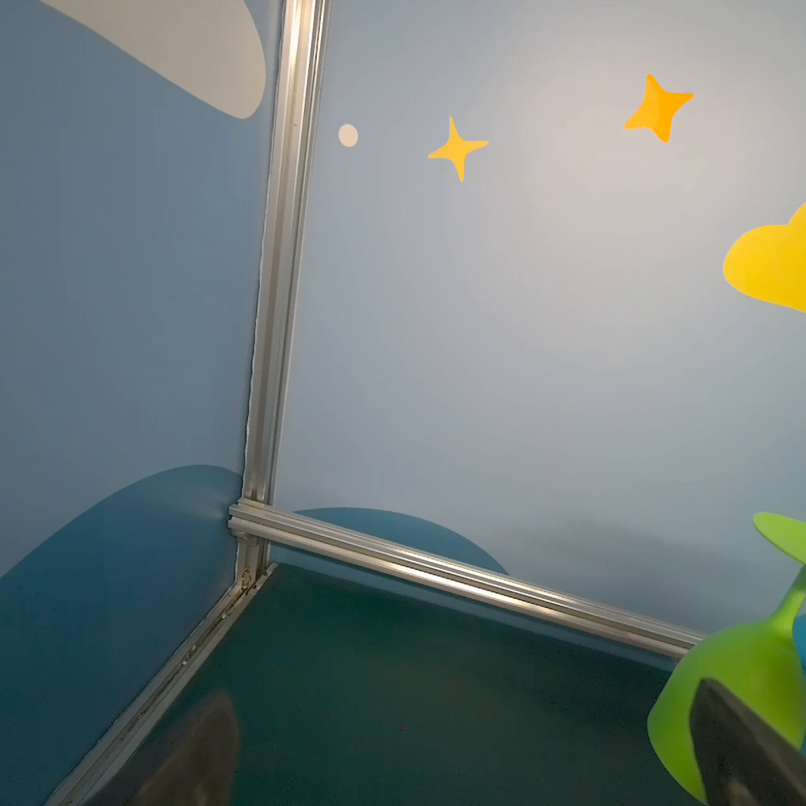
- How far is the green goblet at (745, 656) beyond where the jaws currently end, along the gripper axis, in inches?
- 5.2 inches
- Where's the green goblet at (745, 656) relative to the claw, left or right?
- right
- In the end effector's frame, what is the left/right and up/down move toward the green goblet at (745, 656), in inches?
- 7.0 inches to the right, then 5.7 inches down
